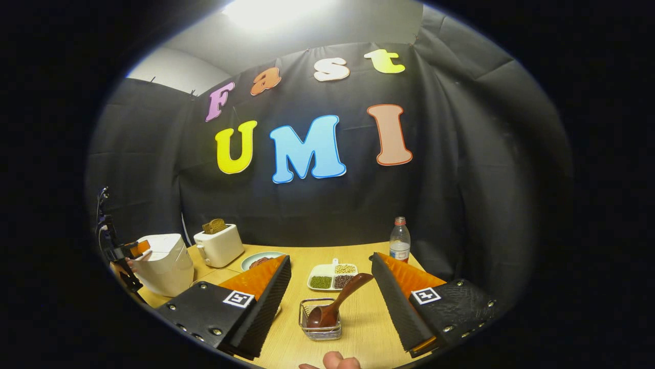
- How much distance lies between the spot at (245, 245) and the bottle at (399, 240), point to point?
- Approx. 786 mm
- Find the distance between the spot at (306, 100) and the camera.
- Approx. 702 mm
- does the bottle at (399, 240) exceed 220 mm in distance from the camera
Answer yes or no.
- Yes
